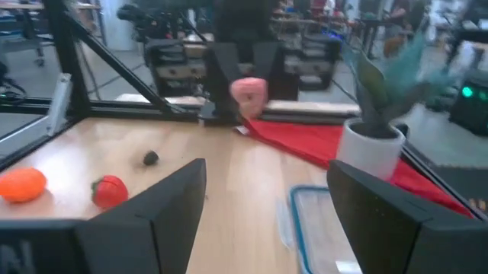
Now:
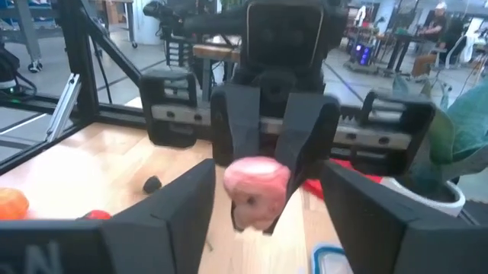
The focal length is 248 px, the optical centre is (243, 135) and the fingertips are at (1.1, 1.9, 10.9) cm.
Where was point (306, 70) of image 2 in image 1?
[263, 27]
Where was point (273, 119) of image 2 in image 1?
[247, 63]
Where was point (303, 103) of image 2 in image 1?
[264, 48]
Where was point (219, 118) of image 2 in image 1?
[212, 67]
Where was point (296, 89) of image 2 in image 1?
[259, 41]
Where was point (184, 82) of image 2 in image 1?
[178, 47]
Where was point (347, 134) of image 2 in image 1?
[292, 67]
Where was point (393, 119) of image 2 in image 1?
[320, 54]
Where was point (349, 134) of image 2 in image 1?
[294, 66]
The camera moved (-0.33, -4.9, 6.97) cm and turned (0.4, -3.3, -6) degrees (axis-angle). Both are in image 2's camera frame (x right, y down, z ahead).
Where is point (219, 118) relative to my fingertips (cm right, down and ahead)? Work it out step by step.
In image 1: (212, 67)
Lens distortion: small
Without the rotation = (212, 67) rotated by (-0.4, 3.3, 6) degrees = (234, 67)
Parallax in y = 67 - 118 = -51 px
Pixels from centre = 67 - 135 = -68 px
Depth = (focal length · move down - pixels from centre · move ahead) / parallax = (248 · (-4.9) - (-68) · 6.97) / (-51) = (-1215.2 - (-473.96)) / (-51) = -741.24 / (-51) = 14.5 cm
Right of the camera = (x - centre x) · depth / focal length = (219 - 243) · 14.5 / 248 = -1.4 cm
Down from the camera = (y - centre y) · depth / focal length = (118 - 135) · 14.5 / 248 = -1.0 cm
Offset = (right, down, depth) - fingertips = (-1.4, -1.0, 14.5) - (1.1, 1.9, 10.9) = (-2.5, -2.9, 3.6) cm
Would closing now pinch that exact spot? no
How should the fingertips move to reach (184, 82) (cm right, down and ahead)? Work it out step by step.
In image 1: (178, 47)
Lens distortion: small
Without the rotation = (178, 47) rotated by (-0.4, 3.3, 6) degrees = (202, 45)
Parallax in y = 45 - 82 = -37 px
Pixels from centre = 45 - 135 = -90 px
Depth = (focal length · move down - pixels from centre · move ahead) / parallax = (248 · (-4.9) - (-90) · 6.97) / (-37) = (-1215.2 - (-627.3)) / (-37) = -587.9 / (-37) = 15.9 cm
Right of the camera = (x - centre x) · depth / focal length = (184 - 243) · 15.9 / 248 = -3.8 cm
Down from the camera = (y - centre y) · depth / focal length = (82 - 135) · 15.9 / 248 = -3.4 cm
Offset = (right, down, depth) - fingertips = (-3.8, -3.4, 15.9) - (1.1, 1.9, 10.9) = (-4.9, -5.3, 5.0) cm
Would closing now pinch that exact spot? no
